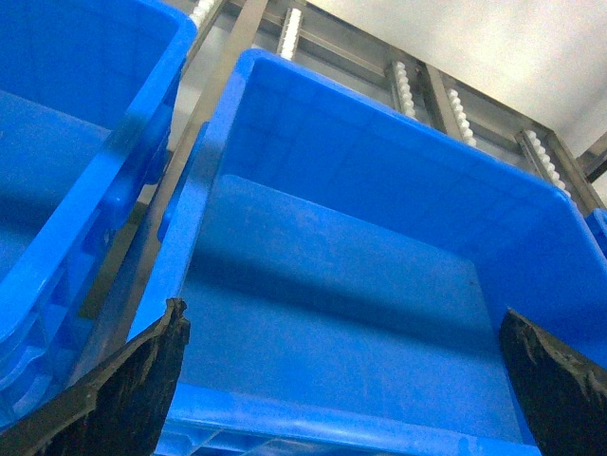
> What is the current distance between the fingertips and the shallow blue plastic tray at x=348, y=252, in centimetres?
38.4
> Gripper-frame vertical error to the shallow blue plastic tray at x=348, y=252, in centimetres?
down 18.9
